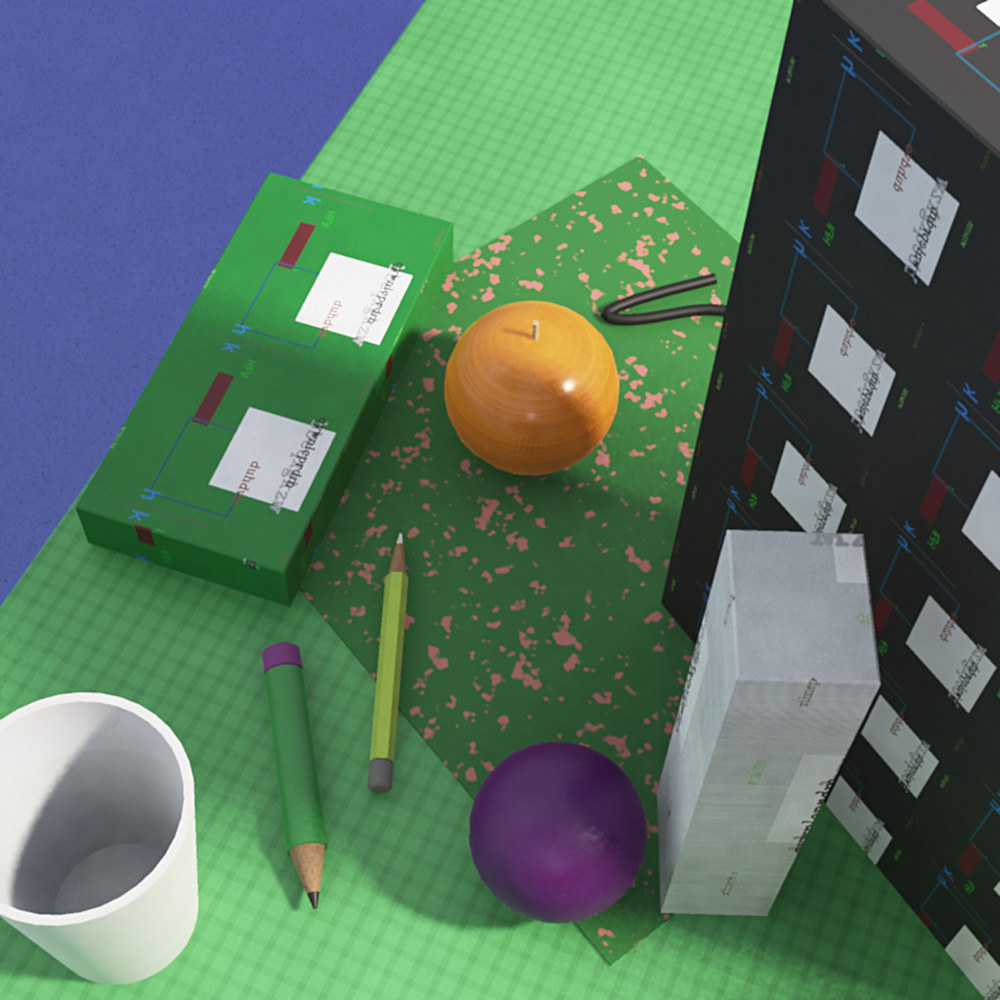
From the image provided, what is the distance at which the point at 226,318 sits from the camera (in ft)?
2.346

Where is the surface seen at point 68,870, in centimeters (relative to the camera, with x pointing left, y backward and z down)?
(15.9, -60.4, 13.6)

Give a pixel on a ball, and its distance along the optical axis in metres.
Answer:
(557,832), 0.557 metres

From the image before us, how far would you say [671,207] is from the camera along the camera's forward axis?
31.32 inches

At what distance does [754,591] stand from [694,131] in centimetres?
42.4

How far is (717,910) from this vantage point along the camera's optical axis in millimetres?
601

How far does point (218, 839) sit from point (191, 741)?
42mm

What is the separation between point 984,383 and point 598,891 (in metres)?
0.235

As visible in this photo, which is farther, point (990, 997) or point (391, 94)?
point (391, 94)

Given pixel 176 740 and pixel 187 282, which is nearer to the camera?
pixel 176 740

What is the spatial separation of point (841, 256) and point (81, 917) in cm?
29.7

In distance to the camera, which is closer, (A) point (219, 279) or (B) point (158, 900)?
(B) point (158, 900)

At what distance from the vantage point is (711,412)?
55.8 centimetres

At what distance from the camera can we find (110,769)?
1.871ft

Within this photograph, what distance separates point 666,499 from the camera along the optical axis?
2.310 feet

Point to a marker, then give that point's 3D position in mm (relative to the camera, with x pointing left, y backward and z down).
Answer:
[295, 764], at (77, -619, 100)

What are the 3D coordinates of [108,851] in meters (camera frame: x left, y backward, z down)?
(0.145, -0.610, 0.131)

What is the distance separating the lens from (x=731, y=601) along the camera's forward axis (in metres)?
0.458

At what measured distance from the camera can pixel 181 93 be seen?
7.095 feet
